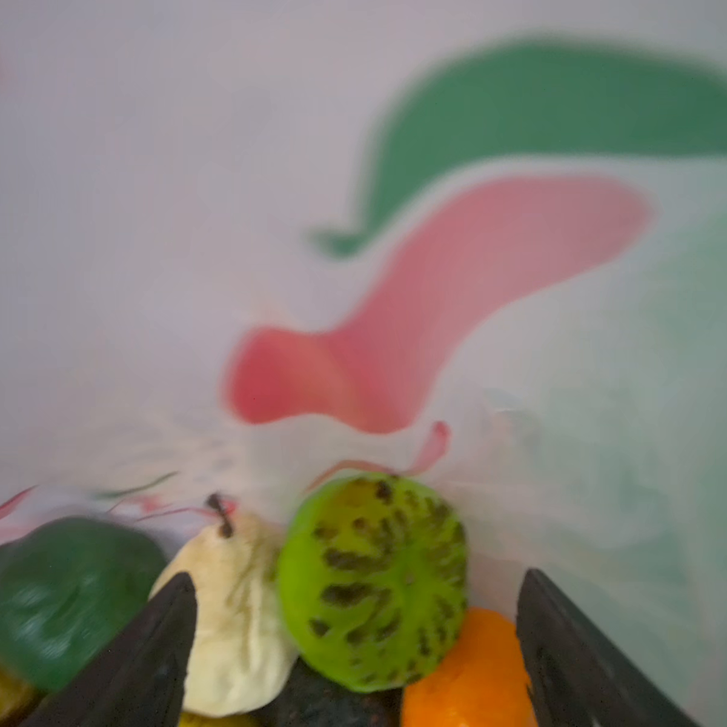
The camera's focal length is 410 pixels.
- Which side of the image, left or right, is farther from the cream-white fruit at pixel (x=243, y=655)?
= right
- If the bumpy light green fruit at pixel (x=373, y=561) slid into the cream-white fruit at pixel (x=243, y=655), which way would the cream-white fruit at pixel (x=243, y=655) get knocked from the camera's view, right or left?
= left
